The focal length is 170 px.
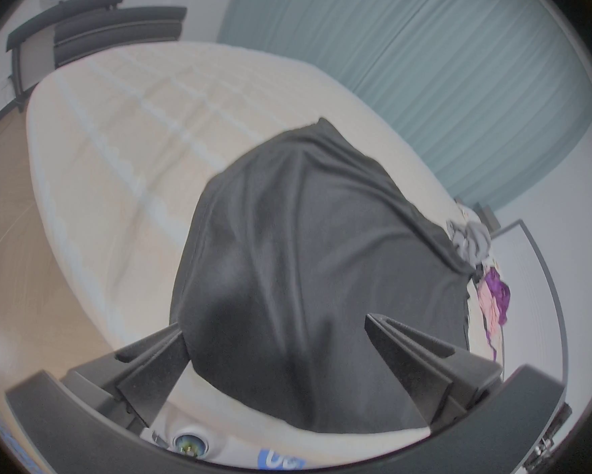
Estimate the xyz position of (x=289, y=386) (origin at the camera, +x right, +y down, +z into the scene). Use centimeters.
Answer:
(-0.3, 10.3, 9.9)

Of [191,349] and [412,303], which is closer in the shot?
[191,349]

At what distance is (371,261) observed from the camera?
200 mm

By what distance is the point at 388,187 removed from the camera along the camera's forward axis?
301 mm

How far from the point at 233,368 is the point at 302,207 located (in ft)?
0.50

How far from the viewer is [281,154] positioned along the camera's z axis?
0.20 m

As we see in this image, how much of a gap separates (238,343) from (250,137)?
220 mm

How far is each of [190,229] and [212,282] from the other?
0.147 ft

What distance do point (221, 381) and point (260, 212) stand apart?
133mm

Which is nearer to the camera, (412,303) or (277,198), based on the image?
(277,198)

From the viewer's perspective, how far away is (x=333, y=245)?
180 mm

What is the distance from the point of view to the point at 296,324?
12.3 cm

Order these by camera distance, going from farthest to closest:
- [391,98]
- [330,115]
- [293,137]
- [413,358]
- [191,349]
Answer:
1. [391,98]
2. [330,115]
3. [293,137]
4. [191,349]
5. [413,358]

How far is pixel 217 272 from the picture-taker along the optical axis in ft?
0.36

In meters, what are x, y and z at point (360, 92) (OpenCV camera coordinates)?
(0.550, -1.177, 1.133)

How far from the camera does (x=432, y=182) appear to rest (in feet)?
2.58

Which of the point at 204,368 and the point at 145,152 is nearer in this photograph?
the point at 204,368

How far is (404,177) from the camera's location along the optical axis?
0.46 m

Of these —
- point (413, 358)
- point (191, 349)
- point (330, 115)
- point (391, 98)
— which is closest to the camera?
point (413, 358)

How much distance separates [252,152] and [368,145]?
36.3 centimetres

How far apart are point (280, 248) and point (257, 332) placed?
0.223 ft

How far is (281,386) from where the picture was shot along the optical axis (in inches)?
3.82

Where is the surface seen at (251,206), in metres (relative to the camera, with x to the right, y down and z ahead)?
(-0.039, -0.027, 0.150)
